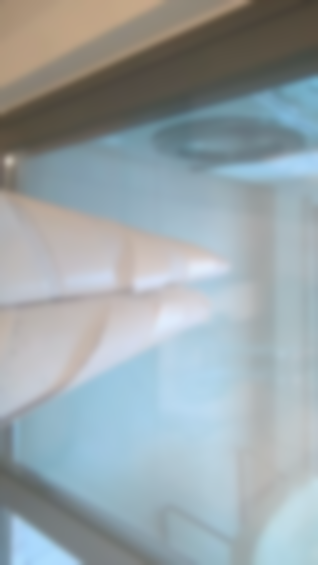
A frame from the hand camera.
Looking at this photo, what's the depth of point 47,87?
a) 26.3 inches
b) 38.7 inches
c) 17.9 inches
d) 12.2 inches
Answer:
b
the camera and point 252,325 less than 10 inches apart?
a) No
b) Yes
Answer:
a
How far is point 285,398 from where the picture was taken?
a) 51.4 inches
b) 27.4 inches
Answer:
b
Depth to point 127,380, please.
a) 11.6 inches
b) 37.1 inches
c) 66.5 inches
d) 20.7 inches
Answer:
b
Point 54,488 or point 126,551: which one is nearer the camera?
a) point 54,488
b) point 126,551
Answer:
b
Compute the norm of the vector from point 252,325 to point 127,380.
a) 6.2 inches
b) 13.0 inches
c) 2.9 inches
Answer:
b
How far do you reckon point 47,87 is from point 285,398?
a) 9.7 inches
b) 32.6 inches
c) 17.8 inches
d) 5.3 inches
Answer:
b
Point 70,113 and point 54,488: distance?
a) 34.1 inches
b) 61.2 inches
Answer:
a
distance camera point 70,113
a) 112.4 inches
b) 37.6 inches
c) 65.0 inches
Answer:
b
